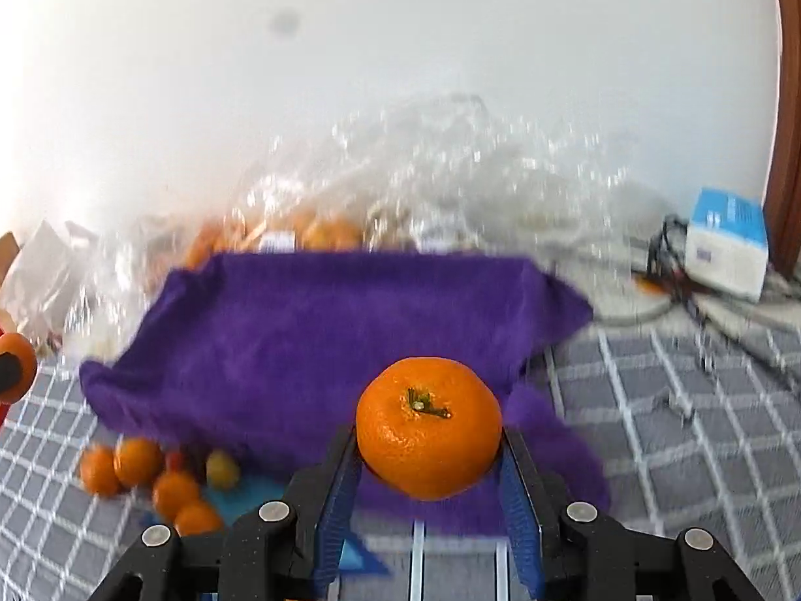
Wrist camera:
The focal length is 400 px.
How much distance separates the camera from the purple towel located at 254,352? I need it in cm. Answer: 31.1 cm
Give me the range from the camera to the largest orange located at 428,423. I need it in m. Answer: 0.097 m
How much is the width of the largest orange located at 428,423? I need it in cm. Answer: 3.9 cm
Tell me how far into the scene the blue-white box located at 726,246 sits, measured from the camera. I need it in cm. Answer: 29.3 cm
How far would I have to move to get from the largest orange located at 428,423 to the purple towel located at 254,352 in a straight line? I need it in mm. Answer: 257 mm
